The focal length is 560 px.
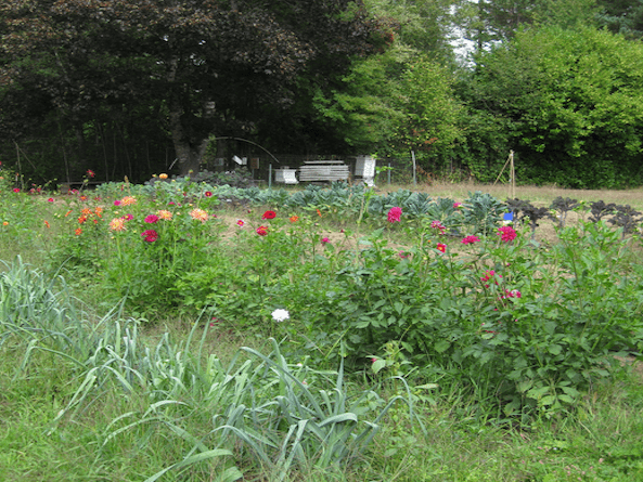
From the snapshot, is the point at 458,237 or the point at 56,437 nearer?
the point at 56,437

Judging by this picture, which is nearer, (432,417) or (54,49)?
(432,417)

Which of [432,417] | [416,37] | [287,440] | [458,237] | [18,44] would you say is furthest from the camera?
[416,37]

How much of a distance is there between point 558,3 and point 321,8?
21.7 metres

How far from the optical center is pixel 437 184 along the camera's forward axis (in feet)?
54.6

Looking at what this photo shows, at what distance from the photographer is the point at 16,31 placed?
38.4 feet

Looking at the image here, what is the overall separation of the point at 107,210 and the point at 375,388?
11.0 feet

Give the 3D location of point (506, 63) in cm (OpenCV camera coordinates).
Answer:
(674, -649, 2101)

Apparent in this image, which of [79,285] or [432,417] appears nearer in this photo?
[432,417]

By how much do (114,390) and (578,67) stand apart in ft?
72.5

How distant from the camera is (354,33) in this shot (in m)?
14.0

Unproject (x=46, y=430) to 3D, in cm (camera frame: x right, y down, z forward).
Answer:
(-104, 72, 207)

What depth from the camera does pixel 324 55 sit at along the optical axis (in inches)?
588

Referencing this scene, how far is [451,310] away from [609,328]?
0.65 m

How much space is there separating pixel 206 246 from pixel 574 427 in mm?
2403

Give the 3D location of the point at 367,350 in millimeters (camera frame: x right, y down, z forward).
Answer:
(218, 529, 2739)

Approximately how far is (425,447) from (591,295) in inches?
39.2

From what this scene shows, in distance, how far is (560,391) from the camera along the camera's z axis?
2.56m

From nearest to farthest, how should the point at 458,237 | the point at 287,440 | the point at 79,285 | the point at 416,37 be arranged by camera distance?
1. the point at 287,440
2. the point at 79,285
3. the point at 458,237
4. the point at 416,37

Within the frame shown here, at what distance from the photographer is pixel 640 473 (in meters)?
2.13

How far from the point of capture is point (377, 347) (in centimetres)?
277

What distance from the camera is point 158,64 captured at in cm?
1489

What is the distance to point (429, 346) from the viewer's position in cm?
273
